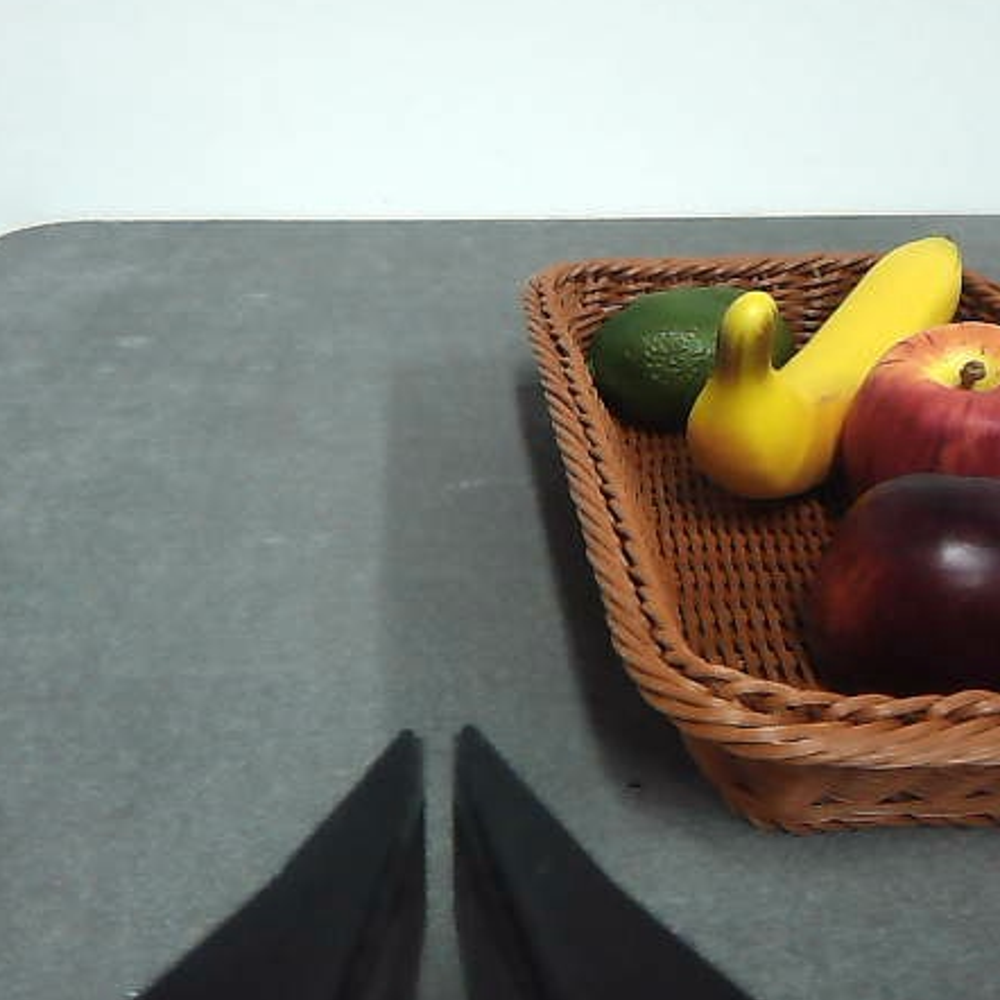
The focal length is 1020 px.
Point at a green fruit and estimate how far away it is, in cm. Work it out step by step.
Position in the image: (652, 354)
Edges: (625, 418), (680, 289)
Span in the image = √((680 - 625)² + (418 - 289)²) = 140 px
True span ≈ 5.5 cm
Depth = focal length · true span / span in the image = 1020 · 5.5 / 140 = 40.1 cm
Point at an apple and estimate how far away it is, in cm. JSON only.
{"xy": [973, 399], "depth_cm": 31.0}
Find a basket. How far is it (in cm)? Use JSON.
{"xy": [702, 569], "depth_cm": 34.3}
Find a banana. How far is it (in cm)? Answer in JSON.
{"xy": [763, 430], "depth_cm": 32.5}
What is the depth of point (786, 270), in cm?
44.5
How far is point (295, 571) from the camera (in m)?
0.361
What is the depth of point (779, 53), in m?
0.665
